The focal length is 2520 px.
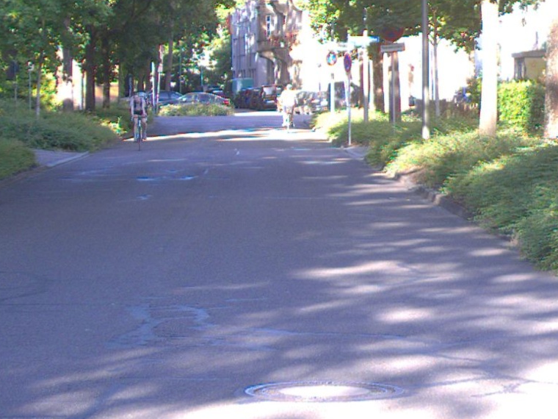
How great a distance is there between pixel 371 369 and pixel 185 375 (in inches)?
38.2

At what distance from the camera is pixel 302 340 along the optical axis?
1434 cm

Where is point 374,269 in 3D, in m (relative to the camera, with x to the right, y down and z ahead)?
(0.76, 0.48, 20.09)

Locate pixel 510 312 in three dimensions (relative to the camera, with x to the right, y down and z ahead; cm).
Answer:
(147, 65, 1597)

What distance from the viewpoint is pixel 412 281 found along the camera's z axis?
18695mm

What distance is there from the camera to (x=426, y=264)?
20.5 metres

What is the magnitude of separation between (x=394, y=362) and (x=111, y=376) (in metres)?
1.56

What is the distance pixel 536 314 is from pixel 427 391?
3.85m

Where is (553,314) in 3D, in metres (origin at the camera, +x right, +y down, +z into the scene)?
(1.72, 0.66, 15.72)

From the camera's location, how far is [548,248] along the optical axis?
887 inches

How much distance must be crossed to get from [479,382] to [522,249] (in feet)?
33.4

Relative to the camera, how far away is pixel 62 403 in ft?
38.2

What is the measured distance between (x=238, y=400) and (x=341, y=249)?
10708 millimetres

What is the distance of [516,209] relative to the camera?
89.4 feet

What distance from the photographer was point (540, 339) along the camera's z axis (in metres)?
14.2

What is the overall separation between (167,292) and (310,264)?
264 cm

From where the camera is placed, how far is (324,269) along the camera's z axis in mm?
20158

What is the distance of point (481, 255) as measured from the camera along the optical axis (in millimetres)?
21909
